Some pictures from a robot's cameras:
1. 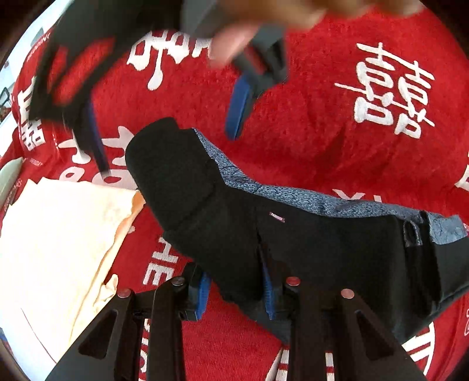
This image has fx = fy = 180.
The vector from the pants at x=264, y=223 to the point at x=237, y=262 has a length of 12 centimeters.
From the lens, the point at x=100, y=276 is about 17 centimeters away.
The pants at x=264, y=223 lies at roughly 21 centimeters from the camera.
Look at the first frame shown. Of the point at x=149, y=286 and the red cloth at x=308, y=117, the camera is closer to the point at x=149, y=286.
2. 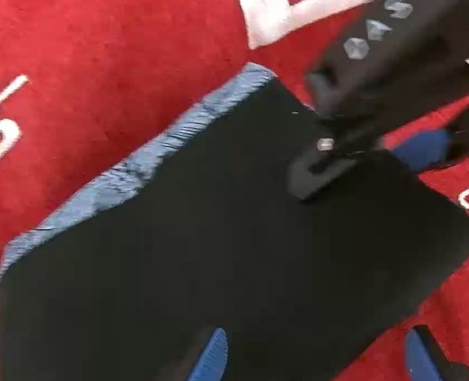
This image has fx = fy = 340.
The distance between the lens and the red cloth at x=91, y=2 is 22 centimeters.
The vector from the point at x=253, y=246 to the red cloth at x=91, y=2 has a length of 22 centimeters.
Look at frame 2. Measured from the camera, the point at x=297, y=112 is 20 centimeters away.
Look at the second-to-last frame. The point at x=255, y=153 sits 29 centimeters from the camera.
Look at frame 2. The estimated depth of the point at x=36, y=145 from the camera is 27 centimeters.
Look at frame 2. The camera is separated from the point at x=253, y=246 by 17 centimeters.
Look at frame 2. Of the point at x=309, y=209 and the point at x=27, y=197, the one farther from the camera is the point at x=27, y=197.
